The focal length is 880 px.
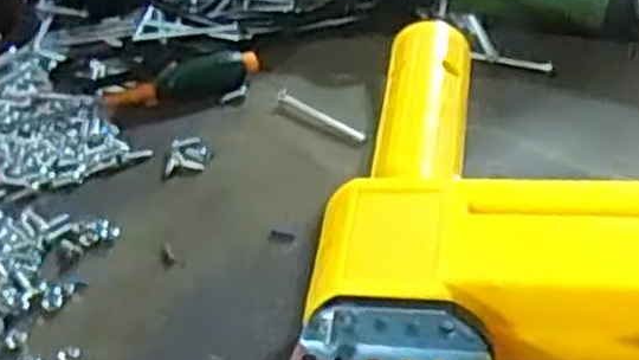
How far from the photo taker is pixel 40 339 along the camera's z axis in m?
0.321

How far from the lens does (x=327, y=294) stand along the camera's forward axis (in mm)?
263

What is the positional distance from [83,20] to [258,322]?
251 millimetres

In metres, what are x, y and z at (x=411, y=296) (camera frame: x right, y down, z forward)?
(0.027, 0.034, 0.257)

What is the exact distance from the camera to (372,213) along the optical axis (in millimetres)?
279

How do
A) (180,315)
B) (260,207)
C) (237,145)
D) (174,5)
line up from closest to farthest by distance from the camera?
(180,315)
(260,207)
(237,145)
(174,5)

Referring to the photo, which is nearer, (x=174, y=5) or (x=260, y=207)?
(x=260, y=207)

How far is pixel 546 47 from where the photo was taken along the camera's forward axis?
44.3 centimetres

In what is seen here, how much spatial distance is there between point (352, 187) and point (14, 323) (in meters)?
0.137

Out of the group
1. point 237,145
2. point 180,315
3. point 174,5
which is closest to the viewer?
point 180,315

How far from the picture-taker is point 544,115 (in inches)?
15.67

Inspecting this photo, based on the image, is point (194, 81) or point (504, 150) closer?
point (504, 150)

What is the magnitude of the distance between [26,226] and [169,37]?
15.3 cm

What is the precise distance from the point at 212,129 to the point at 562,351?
0.205 meters

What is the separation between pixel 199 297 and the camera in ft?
1.092

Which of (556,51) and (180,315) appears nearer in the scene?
(180,315)

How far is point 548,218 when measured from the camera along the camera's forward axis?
26.7cm

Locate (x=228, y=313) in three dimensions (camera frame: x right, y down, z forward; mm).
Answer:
(-33, 49, 327)

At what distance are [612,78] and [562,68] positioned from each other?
2.4 cm

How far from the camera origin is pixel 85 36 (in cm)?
48.9

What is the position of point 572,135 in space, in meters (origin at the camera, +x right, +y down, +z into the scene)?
(0.112, -0.020, 0.384)

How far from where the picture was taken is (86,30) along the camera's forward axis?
19.43 inches

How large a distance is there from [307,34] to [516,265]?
9.64 inches
